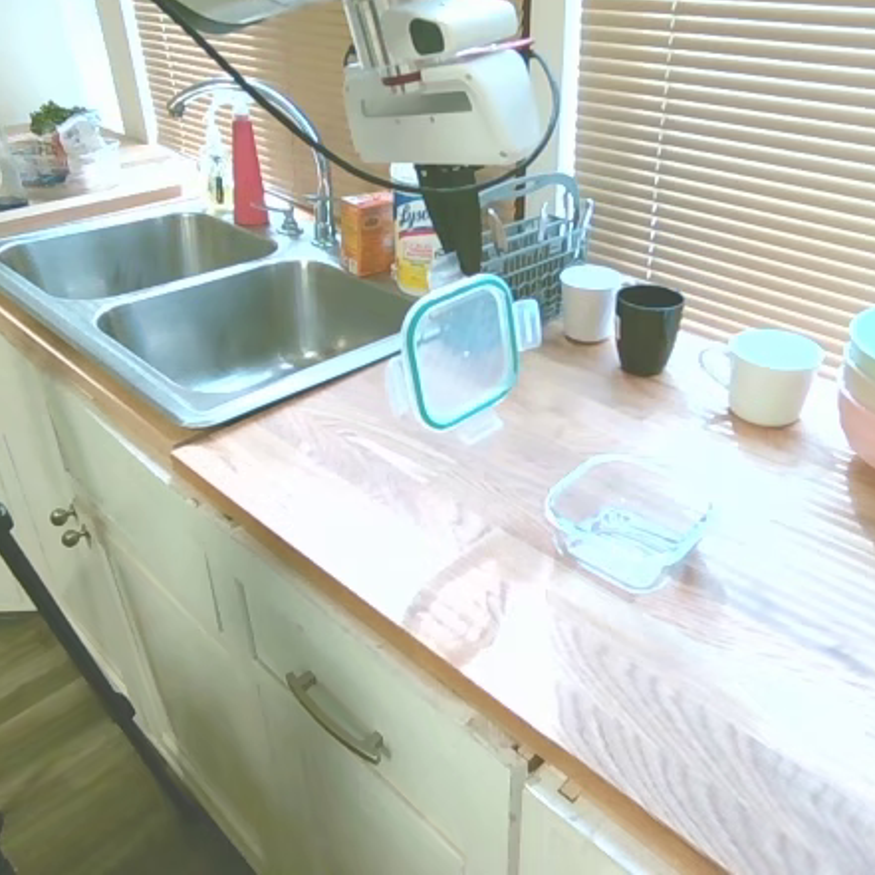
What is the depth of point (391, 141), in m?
0.640
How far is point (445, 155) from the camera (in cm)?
59.8
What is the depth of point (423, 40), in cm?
53.2
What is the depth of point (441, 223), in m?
0.655
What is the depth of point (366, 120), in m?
0.653
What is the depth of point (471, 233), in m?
0.650
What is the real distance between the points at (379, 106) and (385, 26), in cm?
9.5
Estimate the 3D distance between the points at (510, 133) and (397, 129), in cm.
12.6
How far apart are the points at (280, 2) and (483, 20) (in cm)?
13.3
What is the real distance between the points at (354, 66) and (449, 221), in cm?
15.6
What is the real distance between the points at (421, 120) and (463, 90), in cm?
5.8
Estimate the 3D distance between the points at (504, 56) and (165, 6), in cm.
23.2
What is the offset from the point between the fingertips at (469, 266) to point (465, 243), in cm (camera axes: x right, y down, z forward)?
-0.3, -1.6, -2.5
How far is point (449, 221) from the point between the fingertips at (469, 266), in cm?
4.7
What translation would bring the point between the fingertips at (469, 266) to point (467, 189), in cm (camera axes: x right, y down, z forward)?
-0.1, -5.5, -4.6
